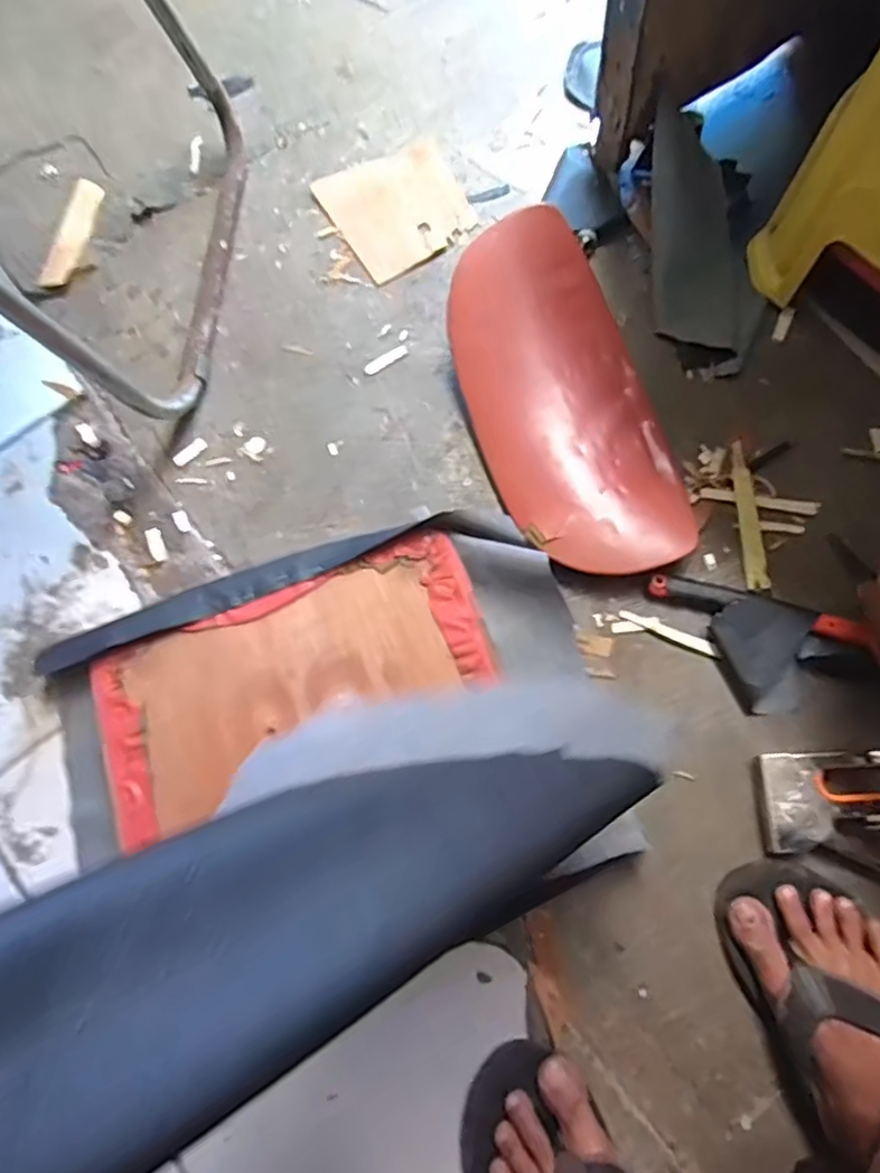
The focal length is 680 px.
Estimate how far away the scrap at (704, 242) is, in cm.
71.9
